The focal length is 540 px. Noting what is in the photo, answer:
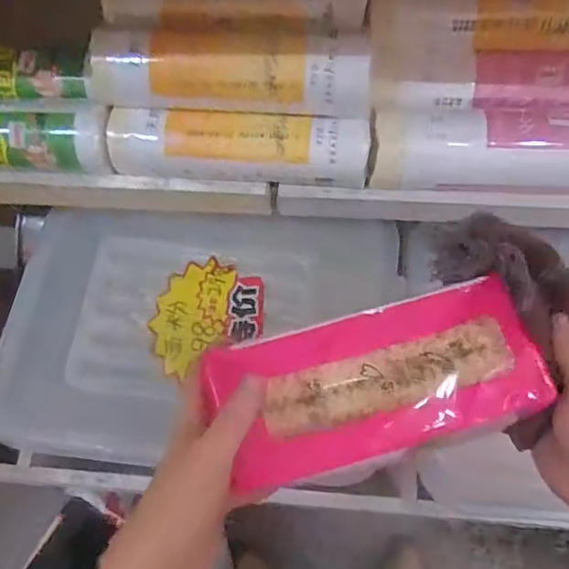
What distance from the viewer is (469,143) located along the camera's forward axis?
0.465 meters

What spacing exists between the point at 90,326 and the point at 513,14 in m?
0.518

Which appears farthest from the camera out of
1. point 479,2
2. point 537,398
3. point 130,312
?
point 130,312

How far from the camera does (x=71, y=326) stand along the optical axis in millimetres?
605

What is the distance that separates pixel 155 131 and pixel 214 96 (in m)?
0.064

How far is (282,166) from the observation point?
0.480m

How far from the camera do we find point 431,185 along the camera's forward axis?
48.8 cm

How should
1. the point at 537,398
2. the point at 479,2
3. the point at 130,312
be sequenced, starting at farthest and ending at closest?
the point at 130,312
the point at 479,2
the point at 537,398

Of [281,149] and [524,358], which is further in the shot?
[281,149]

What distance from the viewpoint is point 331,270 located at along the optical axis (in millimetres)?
607

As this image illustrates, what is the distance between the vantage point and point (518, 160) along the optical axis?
0.458 metres

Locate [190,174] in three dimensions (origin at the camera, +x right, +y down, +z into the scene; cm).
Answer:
(-8.6, -10.2, 49.4)

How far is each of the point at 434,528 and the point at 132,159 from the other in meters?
0.441

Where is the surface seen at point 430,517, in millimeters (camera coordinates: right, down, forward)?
(136, 217, 499)

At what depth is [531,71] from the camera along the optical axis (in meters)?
0.475

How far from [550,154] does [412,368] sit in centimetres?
23.5

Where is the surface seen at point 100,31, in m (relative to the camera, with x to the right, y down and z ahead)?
(-0.156, -0.215, 0.455)

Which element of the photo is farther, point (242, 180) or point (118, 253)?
point (118, 253)

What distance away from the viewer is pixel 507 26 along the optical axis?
17.74 inches

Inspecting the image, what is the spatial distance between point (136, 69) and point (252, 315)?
0.267 m

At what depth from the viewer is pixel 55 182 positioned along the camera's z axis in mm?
542

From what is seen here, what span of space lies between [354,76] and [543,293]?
225 millimetres

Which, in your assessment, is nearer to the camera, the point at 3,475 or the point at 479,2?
the point at 479,2
